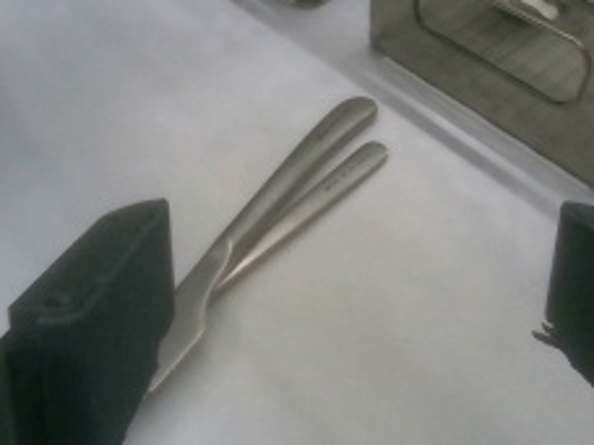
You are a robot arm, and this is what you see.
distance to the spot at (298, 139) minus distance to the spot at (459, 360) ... 6.6 centimetres
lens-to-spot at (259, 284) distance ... 22.0 centimetres
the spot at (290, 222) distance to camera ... 23.4 centimetres
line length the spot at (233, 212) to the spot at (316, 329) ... 6.5 centimetres
